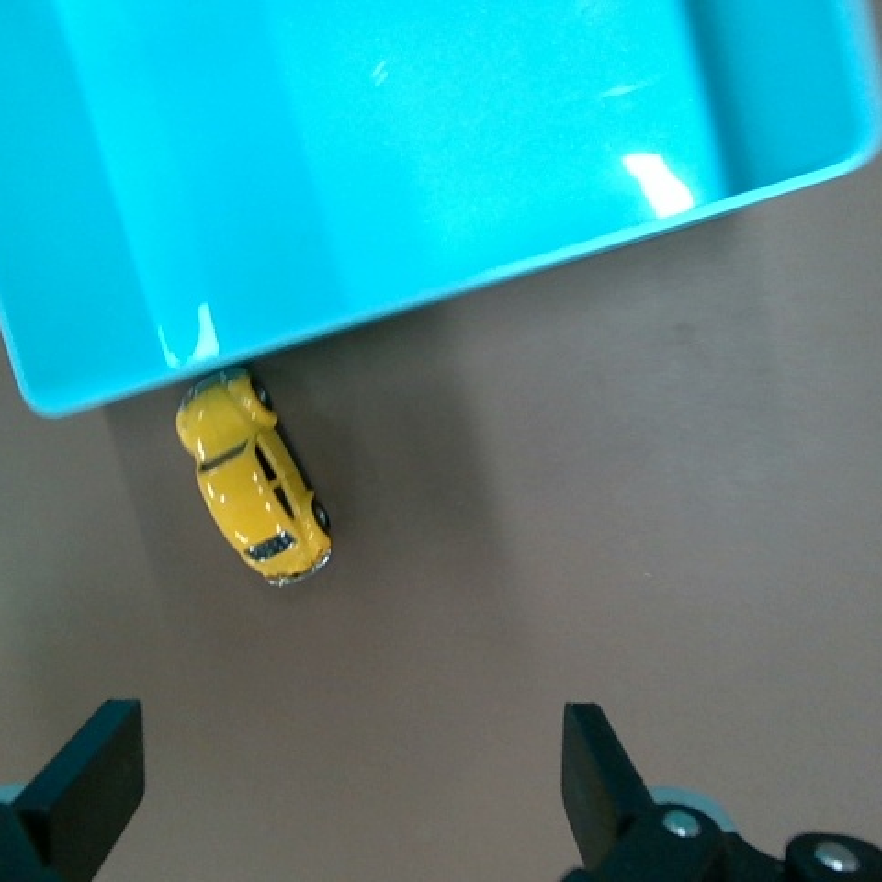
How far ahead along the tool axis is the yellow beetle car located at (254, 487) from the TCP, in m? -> 0.183 m
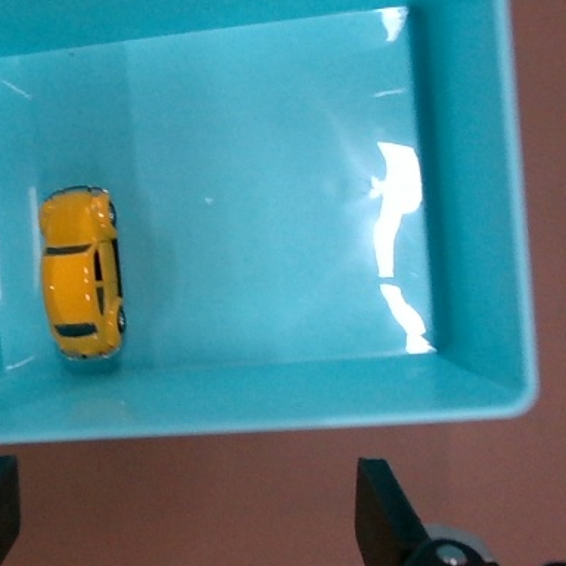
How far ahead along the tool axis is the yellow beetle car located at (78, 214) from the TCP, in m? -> 0.195 m
